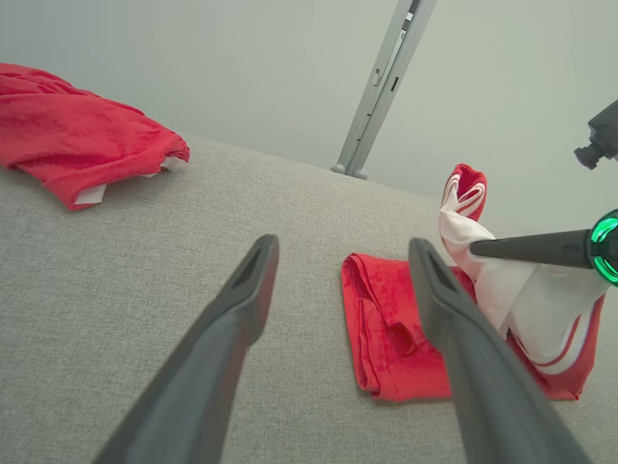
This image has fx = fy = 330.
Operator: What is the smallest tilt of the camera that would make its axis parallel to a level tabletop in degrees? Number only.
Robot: 39
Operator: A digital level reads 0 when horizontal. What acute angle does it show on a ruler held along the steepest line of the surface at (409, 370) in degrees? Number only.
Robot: 2
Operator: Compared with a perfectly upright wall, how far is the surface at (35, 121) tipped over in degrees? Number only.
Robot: 40
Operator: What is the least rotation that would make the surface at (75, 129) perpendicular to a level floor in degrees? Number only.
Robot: 62
